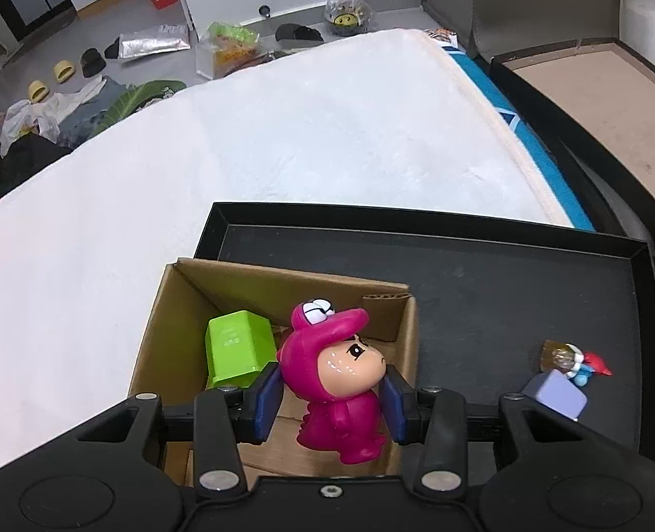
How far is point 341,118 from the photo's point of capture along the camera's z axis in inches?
15.86

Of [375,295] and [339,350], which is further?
[375,295]

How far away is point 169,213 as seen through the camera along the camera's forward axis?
375mm

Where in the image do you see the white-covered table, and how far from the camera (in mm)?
(220,160), 398 mm

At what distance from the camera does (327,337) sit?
12.2 cm

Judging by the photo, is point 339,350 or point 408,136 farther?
point 408,136

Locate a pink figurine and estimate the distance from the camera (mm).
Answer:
[335, 383], 118 mm

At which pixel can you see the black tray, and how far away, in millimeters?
[497,302], 295 millimeters

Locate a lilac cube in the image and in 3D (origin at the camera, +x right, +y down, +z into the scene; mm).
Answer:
[555,395], at (162, 90, 220)

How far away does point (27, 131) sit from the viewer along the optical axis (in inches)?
40.10

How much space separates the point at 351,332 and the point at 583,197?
0.429 meters

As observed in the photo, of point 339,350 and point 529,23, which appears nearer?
point 339,350

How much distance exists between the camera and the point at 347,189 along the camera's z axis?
363 mm

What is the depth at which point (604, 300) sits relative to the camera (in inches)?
11.04

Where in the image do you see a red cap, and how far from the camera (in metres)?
(586, 365), 0.236 metres

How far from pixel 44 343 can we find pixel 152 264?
0.535 ft

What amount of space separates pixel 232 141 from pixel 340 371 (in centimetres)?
35.8

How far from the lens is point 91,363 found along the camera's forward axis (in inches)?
12.23

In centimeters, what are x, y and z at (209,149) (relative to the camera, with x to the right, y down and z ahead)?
(-13.6, -13.5, 40.6)

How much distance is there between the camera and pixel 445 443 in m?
0.068

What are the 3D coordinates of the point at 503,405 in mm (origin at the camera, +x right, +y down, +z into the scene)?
(44, 34, 81)

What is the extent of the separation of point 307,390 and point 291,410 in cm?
16.4
